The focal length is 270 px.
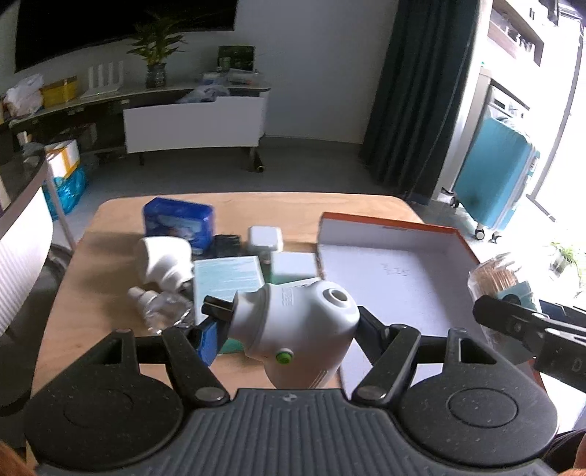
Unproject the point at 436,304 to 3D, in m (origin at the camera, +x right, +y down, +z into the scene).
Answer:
(0.167, 0.055, 0.290)

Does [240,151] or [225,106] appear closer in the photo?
[225,106]

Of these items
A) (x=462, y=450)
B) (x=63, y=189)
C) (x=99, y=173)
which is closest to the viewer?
(x=462, y=450)

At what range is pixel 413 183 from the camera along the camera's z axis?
110.1 cm

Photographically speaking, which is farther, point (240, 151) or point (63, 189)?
point (240, 151)

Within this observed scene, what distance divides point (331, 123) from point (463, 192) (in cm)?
78.5

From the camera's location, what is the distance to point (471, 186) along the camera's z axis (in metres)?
1.137

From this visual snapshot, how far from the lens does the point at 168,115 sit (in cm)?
83.8

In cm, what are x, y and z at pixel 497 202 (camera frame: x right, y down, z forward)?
(89.1, -24.1, 95.3)

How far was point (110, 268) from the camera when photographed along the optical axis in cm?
26.3

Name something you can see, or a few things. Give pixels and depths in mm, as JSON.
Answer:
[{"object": "orange-rimmed box", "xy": [396, 271], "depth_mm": 323}, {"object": "table", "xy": [92, 271], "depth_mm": 254}]

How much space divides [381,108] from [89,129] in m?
1.439

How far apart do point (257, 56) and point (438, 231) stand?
1.208 meters

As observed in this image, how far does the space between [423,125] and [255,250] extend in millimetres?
1066

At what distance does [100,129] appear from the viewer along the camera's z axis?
1047 mm

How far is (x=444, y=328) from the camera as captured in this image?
26.4 cm

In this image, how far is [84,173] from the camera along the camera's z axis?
3.130 feet

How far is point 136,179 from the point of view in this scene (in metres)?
1.048
